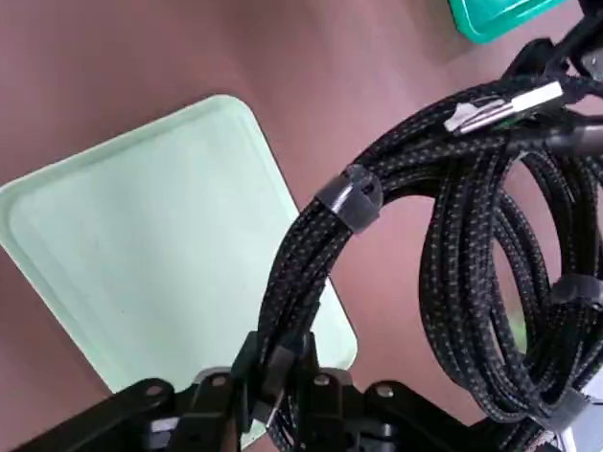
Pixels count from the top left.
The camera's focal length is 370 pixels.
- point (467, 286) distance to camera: 11.7 cm.
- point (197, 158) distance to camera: 39.4 cm.
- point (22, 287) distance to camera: 34.4 cm.
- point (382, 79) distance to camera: 46.9 cm.
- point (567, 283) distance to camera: 15.2 cm.
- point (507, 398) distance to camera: 12.3 cm.
